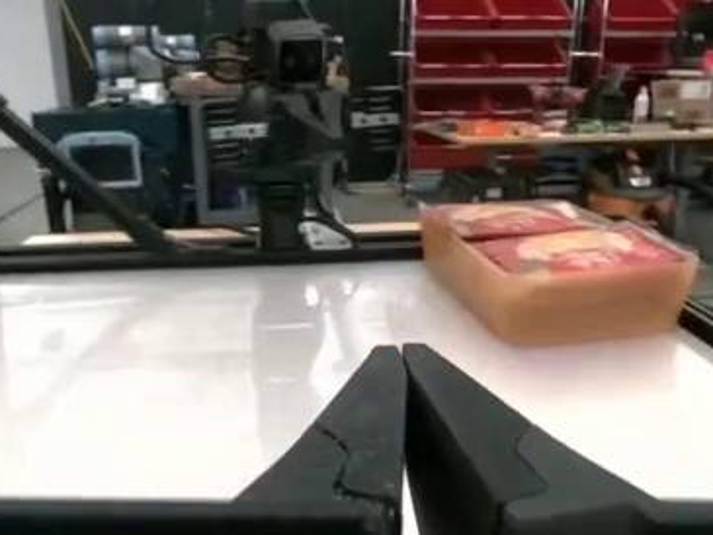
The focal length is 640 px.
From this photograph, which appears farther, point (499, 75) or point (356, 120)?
point (499, 75)

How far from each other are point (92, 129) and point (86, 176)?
2051mm

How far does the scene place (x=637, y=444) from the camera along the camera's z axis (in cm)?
41.6

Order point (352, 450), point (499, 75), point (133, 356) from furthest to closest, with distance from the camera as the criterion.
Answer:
point (499, 75) → point (133, 356) → point (352, 450)

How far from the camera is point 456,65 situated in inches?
162.80

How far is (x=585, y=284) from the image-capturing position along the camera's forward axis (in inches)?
20.88

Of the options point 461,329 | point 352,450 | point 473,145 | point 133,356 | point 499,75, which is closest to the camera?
point 352,450

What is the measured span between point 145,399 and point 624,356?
38.7cm

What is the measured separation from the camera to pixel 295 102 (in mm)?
519

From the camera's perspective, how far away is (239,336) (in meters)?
0.56

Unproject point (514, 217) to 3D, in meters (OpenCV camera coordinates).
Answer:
(0.172, -0.054, 0.692)

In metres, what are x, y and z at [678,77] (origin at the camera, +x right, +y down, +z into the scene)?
(1.760, -1.042, 3.473)

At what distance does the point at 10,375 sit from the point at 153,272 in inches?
9.59

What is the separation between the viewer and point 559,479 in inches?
2.44

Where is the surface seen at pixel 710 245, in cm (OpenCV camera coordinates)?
(189.4, -12.1, 342.5)

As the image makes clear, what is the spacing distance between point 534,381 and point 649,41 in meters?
4.75

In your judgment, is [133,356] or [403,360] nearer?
[403,360]

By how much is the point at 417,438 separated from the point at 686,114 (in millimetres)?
3935

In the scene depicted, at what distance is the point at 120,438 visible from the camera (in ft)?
1.35

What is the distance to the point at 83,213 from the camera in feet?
9.01

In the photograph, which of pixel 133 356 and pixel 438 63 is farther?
pixel 438 63

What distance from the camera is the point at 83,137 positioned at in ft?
8.19

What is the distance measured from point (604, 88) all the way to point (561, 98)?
26.0 centimetres
